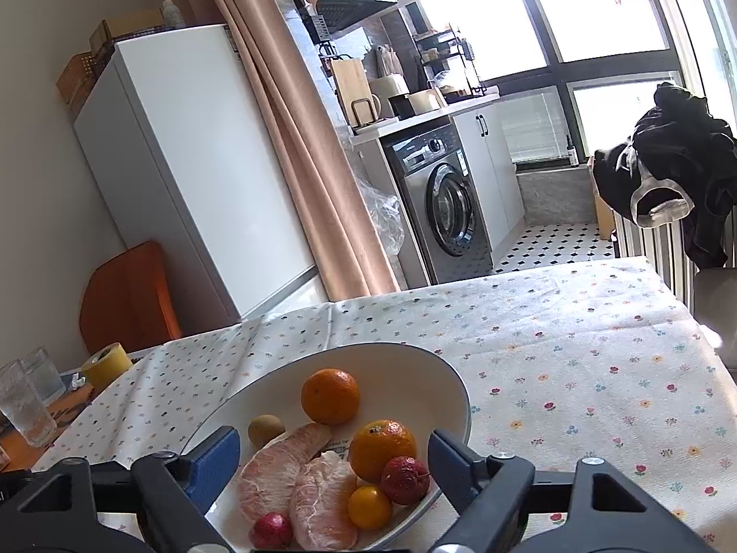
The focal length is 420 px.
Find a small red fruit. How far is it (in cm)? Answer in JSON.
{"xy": [271, 530], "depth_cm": 21.1}
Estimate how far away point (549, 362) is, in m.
0.276
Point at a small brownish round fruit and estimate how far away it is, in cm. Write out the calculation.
Pixel: (265, 430)
Edge pixels: (248, 439), (279, 418)
Span in pixels = sqrt((279 - 248)**2 + (439 - 418)**2) = 37 px
Physical span ~ 2.9 cm
Distance = focal length * physical span / span in pixels = 420 * 2.9 / 37 = 32.9 cm
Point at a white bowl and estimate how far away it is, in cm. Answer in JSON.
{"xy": [454, 396], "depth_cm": 24.1}
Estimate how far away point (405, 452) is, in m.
0.225
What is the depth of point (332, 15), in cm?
161.0
